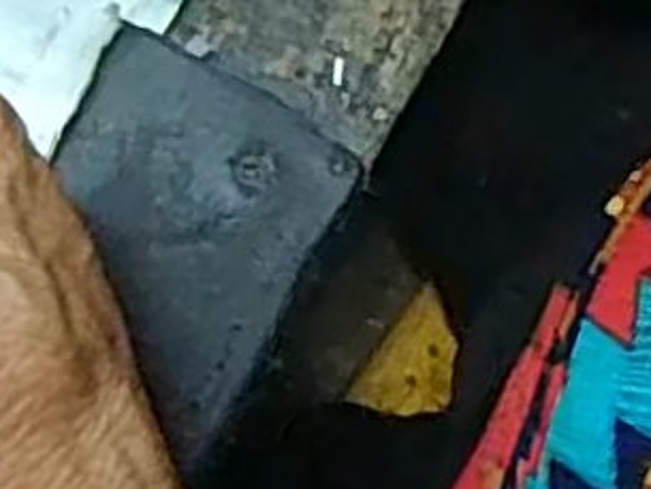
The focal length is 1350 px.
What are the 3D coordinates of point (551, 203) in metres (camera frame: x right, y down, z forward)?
(0.063, -0.012, 0.389)

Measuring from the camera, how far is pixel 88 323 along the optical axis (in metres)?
0.204

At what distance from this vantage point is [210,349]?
258 mm

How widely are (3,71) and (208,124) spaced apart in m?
0.044

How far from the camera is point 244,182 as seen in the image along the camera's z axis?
267mm

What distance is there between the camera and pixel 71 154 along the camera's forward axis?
26.0 cm

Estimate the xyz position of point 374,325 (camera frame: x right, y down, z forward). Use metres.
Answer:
(0.018, 0.030, 0.505)

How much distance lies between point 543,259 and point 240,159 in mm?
142

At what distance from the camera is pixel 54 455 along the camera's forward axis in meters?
0.199

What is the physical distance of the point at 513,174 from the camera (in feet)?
1.303

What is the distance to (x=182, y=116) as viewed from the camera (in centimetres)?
26.7

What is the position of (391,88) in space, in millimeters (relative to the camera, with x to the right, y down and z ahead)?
(14, -33, 290)

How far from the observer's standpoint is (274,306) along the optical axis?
26.4cm

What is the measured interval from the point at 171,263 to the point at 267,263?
0.019 meters

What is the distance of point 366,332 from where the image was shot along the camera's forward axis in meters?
0.503

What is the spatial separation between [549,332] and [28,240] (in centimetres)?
18.4

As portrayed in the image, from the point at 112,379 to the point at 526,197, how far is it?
211 millimetres
